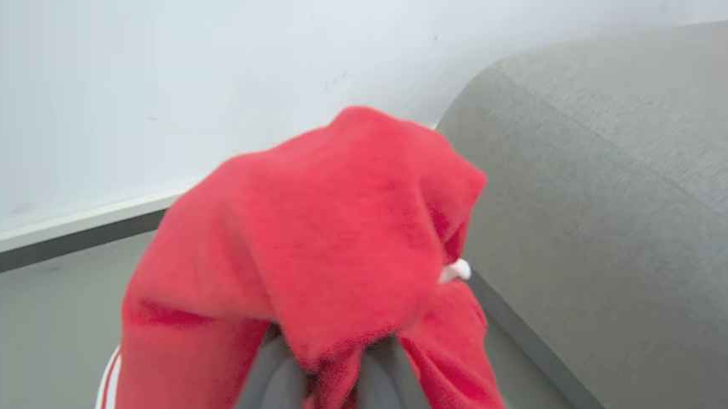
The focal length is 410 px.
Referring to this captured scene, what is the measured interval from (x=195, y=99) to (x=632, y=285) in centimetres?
56.4

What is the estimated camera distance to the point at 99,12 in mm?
444

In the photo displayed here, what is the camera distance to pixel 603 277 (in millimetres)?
418

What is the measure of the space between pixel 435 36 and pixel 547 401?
60.2 cm

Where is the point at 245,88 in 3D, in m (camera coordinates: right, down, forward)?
(-0.175, -0.172, 0.607)

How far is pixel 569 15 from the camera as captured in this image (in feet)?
2.981

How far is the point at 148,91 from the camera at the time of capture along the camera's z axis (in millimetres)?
528

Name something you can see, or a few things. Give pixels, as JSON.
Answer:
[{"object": "red fabric", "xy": [328, 256]}]

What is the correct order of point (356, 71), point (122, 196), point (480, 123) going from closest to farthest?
point (480, 123)
point (122, 196)
point (356, 71)

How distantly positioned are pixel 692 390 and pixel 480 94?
0.370m

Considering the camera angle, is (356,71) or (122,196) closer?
(122,196)

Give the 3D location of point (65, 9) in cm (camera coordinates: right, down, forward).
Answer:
(-32.4, -21.4, 42.4)

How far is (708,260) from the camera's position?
14.09 inches

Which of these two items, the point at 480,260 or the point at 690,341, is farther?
the point at 480,260

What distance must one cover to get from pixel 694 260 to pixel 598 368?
15.2 cm

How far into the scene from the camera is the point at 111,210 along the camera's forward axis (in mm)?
587

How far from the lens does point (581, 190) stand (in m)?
0.429

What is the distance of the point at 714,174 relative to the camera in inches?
15.07
